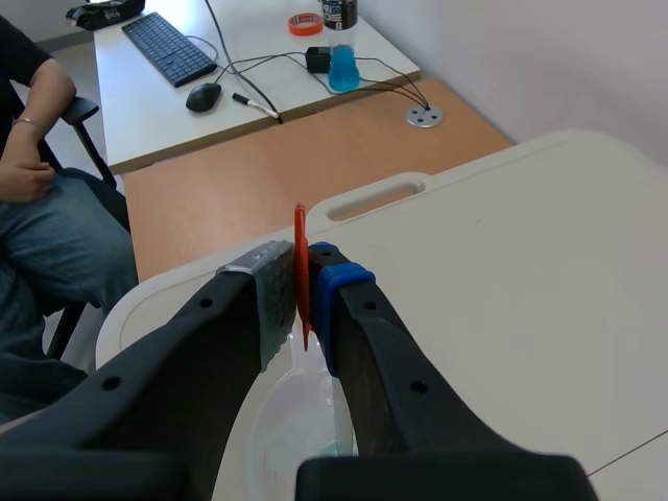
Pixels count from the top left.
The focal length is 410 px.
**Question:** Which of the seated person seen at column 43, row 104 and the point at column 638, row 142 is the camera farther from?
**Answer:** the seated person seen at column 43, row 104

